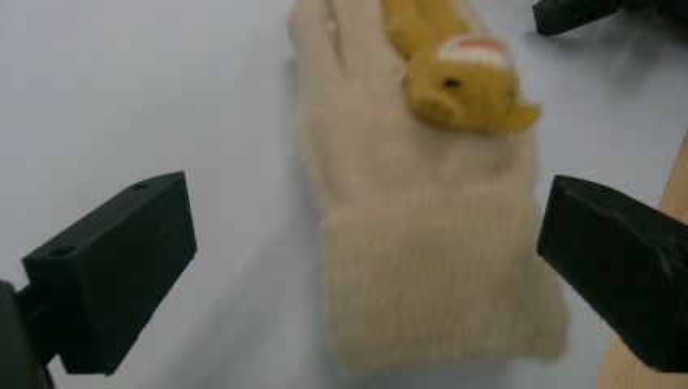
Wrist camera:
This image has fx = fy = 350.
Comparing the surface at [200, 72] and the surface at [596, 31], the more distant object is the surface at [596, 31].
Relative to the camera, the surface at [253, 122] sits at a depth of 168 mm.
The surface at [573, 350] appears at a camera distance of 146 mm.
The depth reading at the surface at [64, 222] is 137 mm.
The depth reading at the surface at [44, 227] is 135 mm.
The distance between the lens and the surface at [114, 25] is 179 mm.
